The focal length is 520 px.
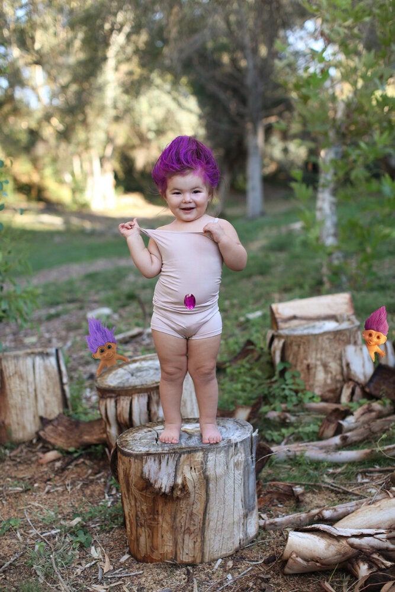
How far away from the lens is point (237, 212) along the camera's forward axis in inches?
778

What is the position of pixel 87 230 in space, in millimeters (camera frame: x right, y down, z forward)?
(-3612, -2146, 17203)

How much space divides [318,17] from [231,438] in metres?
4.05

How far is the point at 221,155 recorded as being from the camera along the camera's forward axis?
57.6 feet

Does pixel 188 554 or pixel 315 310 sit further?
pixel 315 310

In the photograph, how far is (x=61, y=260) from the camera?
1210 cm

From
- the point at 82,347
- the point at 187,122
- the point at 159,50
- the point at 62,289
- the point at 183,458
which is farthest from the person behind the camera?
the point at 187,122

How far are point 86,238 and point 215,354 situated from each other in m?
14.3

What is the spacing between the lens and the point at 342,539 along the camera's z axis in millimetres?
2160

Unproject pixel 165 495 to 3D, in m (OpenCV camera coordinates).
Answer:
(-0.14, 0.87, 2.28)

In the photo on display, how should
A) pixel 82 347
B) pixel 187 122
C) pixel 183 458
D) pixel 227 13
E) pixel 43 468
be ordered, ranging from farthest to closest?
pixel 187 122
pixel 227 13
pixel 82 347
pixel 43 468
pixel 183 458

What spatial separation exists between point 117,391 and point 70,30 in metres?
12.7

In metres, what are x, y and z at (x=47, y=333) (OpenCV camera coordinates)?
(-1.74, 0.43, 6.06)

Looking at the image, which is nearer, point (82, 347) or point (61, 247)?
point (82, 347)

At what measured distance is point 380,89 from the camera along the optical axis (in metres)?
4.48

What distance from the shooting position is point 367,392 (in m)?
3.52

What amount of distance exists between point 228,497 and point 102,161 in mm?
22737

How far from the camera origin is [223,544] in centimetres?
235

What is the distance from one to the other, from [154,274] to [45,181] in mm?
23326

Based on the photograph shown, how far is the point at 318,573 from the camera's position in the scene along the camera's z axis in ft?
7.25

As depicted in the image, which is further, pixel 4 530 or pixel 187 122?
pixel 187 122

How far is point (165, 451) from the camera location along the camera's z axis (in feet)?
7.52

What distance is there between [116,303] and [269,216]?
974 centimetres
